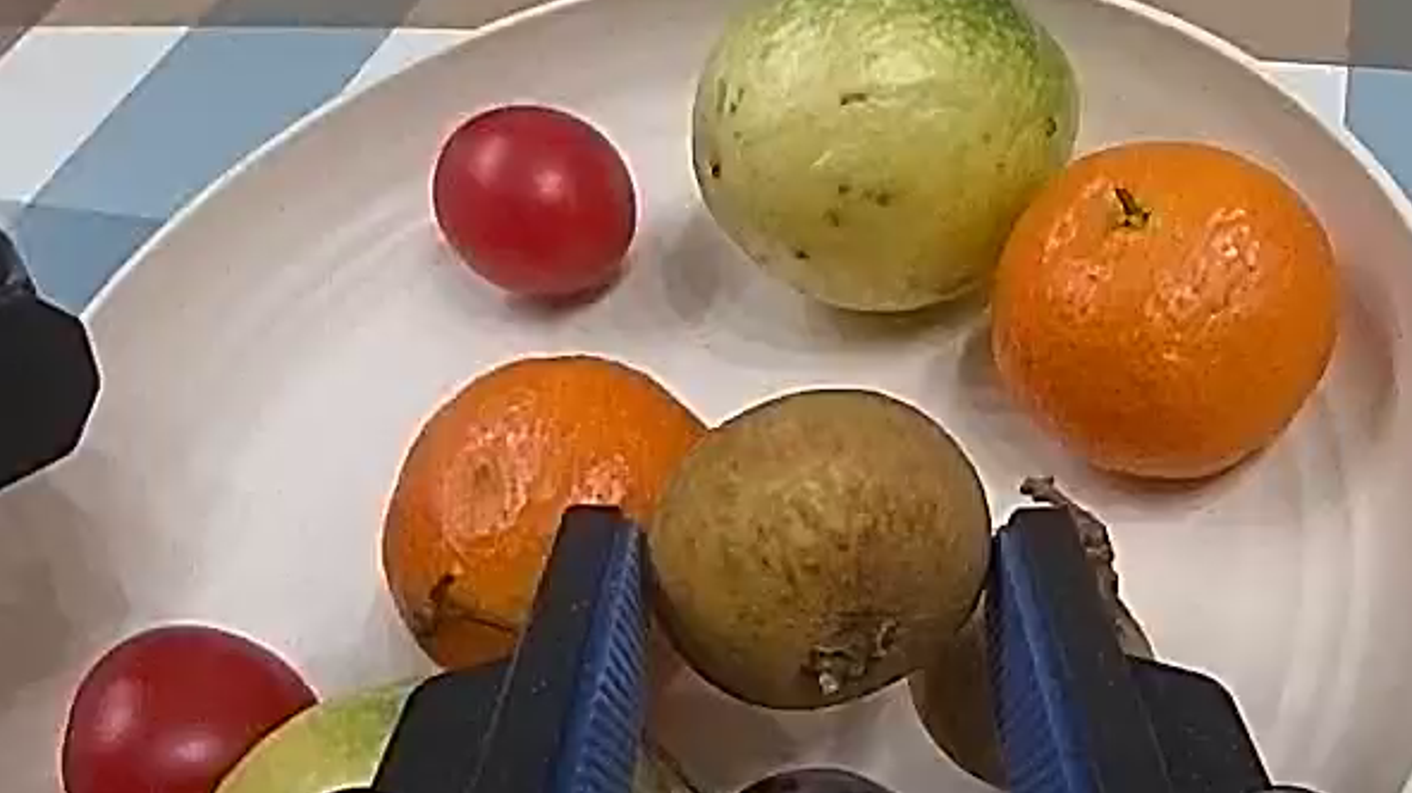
Prompt: To look directly at the plate at (297, 318), should a person sharing the camera's viewpoint turn right or left?
Response: left

Prompt: Dragging the plate at (297, 318) to the left in the image: away from the centre or toward the centre?
Response: away from the centre

